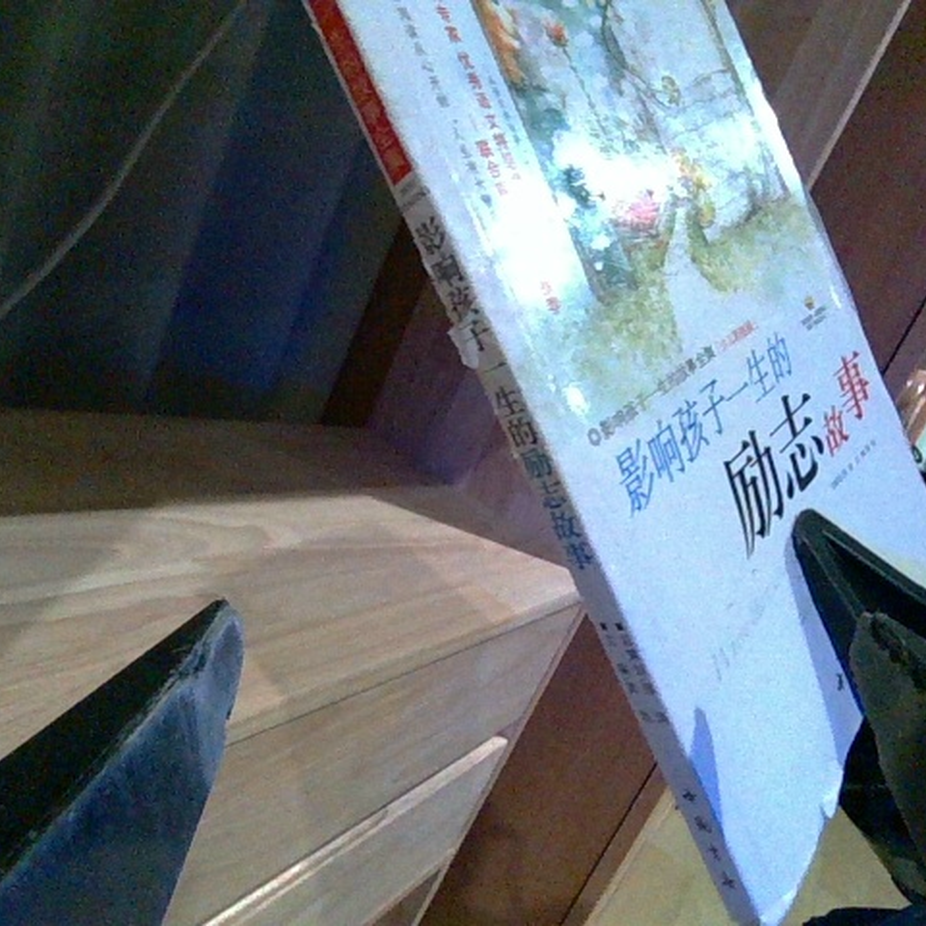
Where's the book located at 670,446 relative to the claw, left or right? Right.
If the end effector travels 100 millimetres straight along where it's pointed, does it stop short of the book located at 670,446? Yes or no? No.
